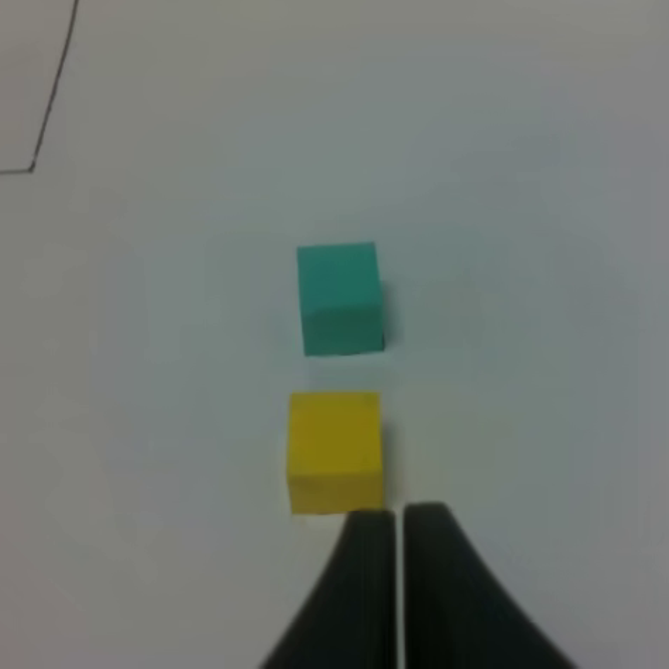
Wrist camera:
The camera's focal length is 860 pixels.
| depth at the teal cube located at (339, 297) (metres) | 0.414 |
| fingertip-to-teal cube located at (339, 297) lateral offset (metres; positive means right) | -0.005 |
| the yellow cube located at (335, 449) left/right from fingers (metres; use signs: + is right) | -0.008 |
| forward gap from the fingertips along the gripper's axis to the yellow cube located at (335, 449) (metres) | 0.217 |
